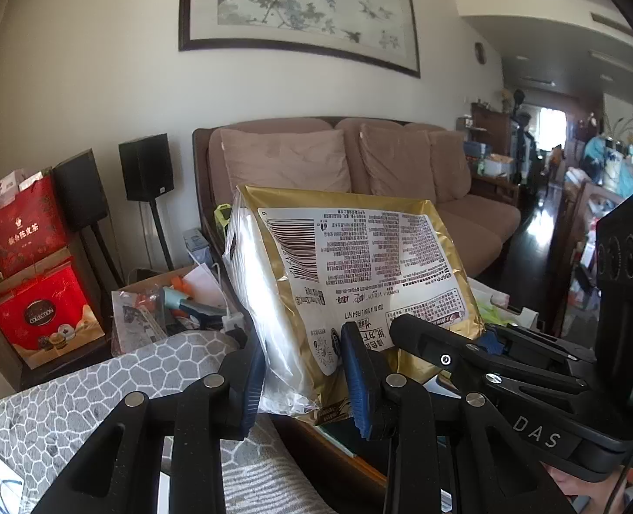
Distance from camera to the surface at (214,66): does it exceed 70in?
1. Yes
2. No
2
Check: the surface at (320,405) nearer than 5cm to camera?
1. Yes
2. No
2
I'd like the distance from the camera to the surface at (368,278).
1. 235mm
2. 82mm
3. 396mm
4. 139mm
4
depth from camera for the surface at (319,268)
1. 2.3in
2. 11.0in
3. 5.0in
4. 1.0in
3
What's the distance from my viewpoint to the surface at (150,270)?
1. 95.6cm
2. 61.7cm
1
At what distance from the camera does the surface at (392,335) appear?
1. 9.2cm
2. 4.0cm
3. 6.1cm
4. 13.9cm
4
